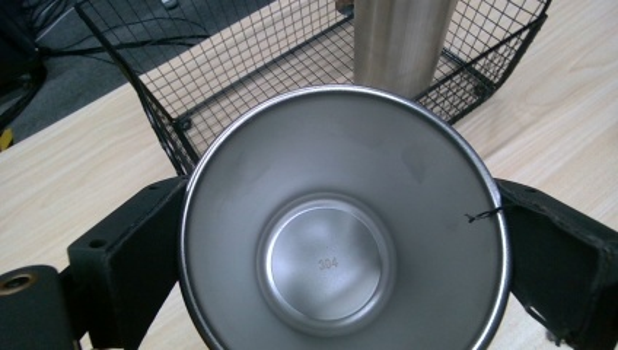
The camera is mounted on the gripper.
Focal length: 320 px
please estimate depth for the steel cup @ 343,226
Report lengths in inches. Approx. 4.6 in
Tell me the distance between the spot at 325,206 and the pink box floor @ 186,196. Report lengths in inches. I can't see the pink box floor here.
